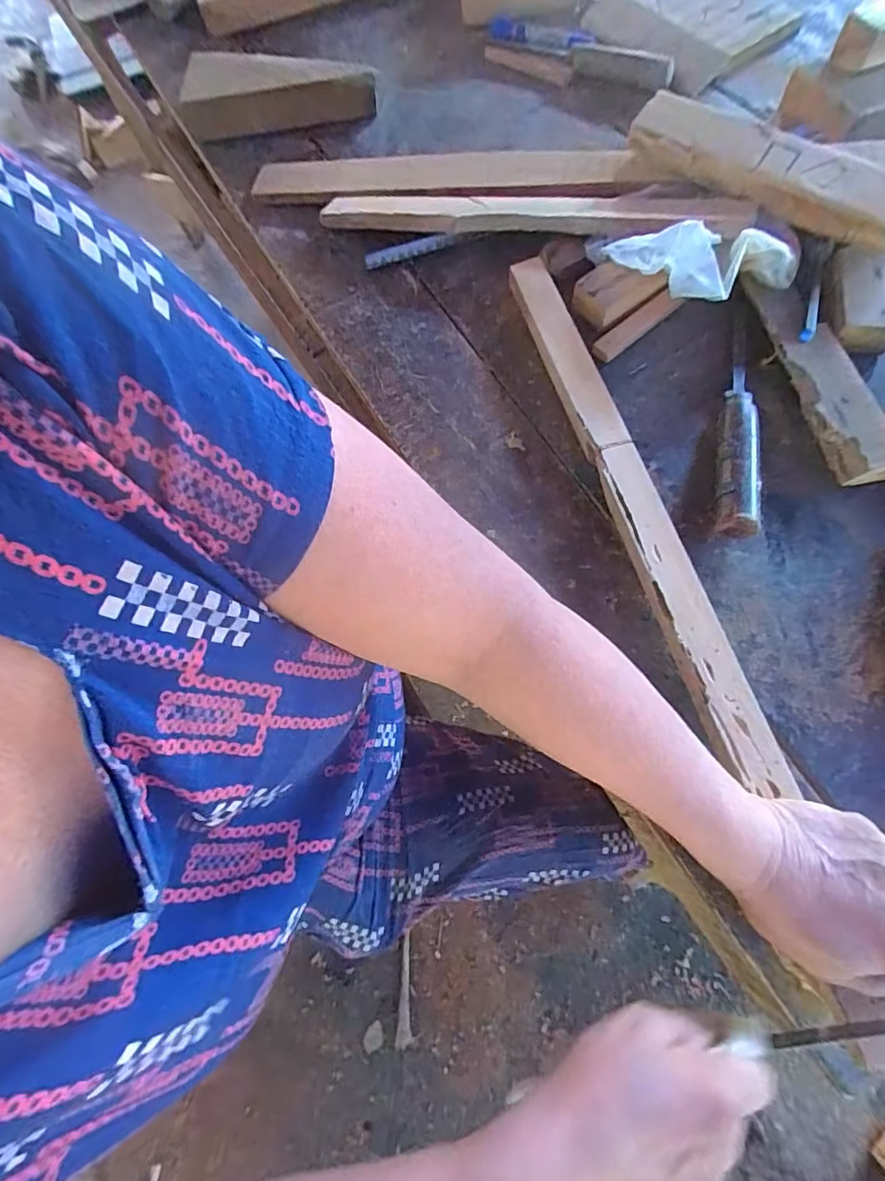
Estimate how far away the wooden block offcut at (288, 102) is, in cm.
64.6
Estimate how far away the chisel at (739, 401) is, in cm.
44.5
